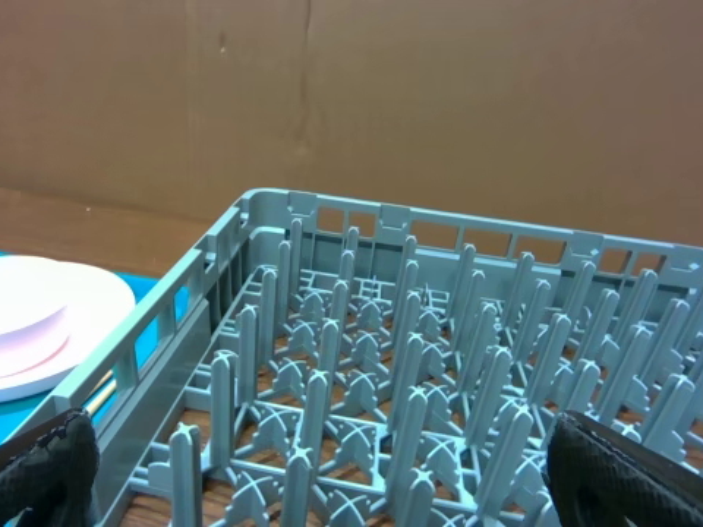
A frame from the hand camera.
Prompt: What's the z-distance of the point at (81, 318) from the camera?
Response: 37.0 centimetres

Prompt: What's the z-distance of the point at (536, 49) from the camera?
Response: 49.9 centimetres

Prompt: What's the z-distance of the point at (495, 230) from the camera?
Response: 47.4 centimetres

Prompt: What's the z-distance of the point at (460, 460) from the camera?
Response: 31.0 centimetres

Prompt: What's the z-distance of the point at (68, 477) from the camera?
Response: 8.2 centimetres

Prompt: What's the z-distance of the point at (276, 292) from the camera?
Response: 37.1 centimetres

